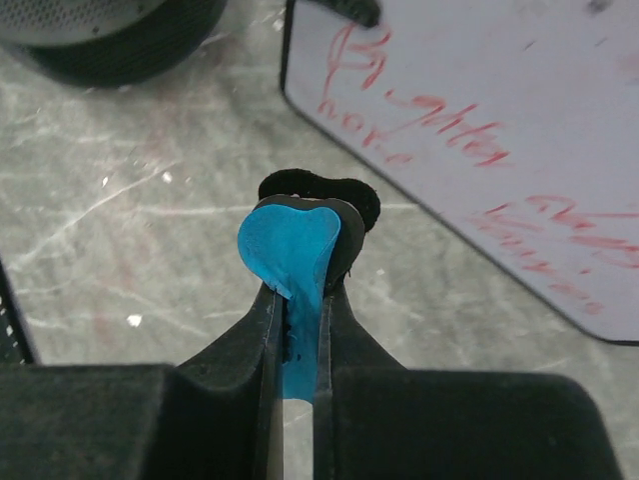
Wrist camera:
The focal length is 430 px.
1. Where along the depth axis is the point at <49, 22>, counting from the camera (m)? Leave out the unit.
0.259
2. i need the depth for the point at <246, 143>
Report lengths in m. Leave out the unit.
0.324
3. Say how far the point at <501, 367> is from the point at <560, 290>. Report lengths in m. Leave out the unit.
0.071
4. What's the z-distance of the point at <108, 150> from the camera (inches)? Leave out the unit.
12.7
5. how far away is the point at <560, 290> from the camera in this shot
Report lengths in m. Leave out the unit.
0.293
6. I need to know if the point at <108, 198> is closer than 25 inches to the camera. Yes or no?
Yes.
